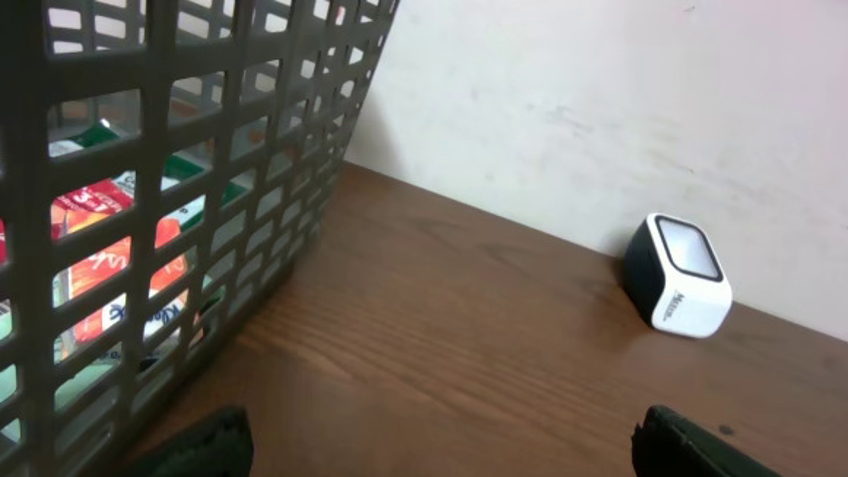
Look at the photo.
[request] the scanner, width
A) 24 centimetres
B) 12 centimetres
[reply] B)
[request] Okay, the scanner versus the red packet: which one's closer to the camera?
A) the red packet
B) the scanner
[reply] A)
